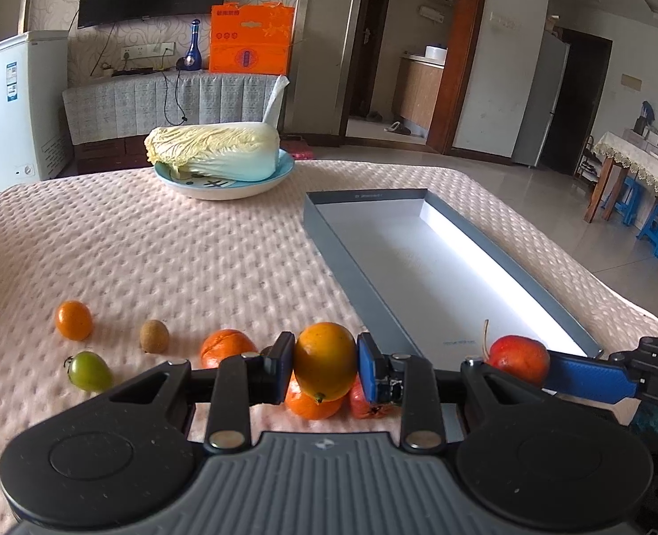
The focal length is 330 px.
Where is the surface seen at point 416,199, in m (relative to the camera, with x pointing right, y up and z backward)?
(0.116, 0.089, -0.425)

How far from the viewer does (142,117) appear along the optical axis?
1.382 m

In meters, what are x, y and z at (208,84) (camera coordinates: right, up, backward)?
(-0.597, 0.906, -1.398)

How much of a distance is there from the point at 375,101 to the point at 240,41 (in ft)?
7.493

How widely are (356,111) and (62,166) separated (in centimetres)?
283.3

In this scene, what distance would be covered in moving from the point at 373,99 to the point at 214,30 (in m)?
2.360

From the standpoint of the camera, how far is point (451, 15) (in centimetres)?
276.2

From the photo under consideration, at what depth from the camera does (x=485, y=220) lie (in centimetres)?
48.0

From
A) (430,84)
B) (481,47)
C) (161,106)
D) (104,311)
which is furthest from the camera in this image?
(430,84)

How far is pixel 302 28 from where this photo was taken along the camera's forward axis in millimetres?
1659

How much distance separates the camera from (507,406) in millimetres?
65

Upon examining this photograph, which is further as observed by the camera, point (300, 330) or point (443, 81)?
point (443, 81)

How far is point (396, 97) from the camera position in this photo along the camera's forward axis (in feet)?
10.692

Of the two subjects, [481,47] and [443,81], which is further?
[443,81]

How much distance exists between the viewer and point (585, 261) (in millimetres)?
1585

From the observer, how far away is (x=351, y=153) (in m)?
2.215

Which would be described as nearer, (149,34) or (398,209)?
(398,209)

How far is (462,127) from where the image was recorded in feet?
8.114

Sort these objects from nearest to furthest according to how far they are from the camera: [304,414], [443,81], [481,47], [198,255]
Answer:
[304,414], [198,255], [481,47], [443,81]

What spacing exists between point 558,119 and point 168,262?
425.1 centimetres

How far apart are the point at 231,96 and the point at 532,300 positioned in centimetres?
164.1

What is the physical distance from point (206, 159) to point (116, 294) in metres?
0.230

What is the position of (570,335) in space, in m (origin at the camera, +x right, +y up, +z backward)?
(0.225, -0.063, -0.244)
